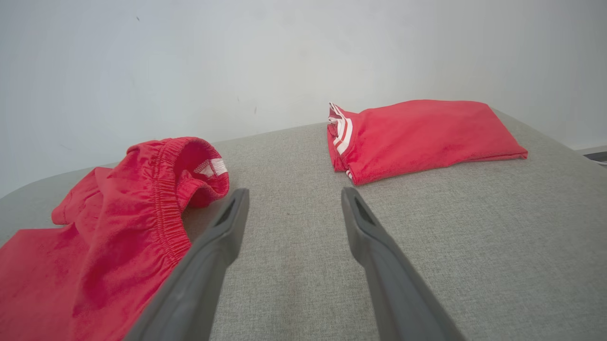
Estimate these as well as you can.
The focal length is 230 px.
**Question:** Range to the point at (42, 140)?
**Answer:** 23.3 inches.

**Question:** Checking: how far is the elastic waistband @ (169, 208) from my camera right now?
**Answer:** 7.0 inches.

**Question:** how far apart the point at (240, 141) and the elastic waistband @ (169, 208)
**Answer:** 9.4 inches.

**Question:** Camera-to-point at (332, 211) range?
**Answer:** 8.7 inches.

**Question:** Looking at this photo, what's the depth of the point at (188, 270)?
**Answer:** 2.6 inches.

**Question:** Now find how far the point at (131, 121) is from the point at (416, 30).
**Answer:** 26.9 inches.

